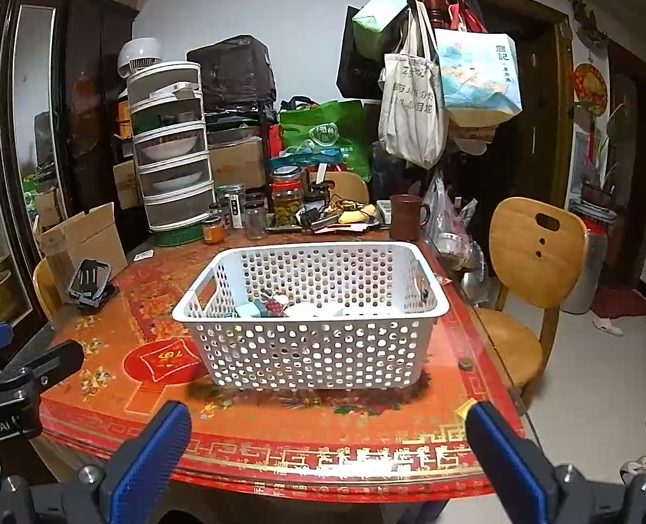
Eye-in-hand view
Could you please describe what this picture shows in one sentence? A white perforated plastic basket sits on a table with a red and orange festive covering in a cluttered room, with robot grippers at the lower edges, wooden chairs, and jars, bags and storage drawers behind it.
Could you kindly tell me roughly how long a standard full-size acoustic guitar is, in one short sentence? A standard full-size acoustic guitar is about one metre long.
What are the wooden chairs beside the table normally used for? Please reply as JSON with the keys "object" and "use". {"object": "wooden chair", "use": "sitting on"}
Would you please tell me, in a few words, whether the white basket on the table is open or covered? Open at the top
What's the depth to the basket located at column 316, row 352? ~338 millimeters.
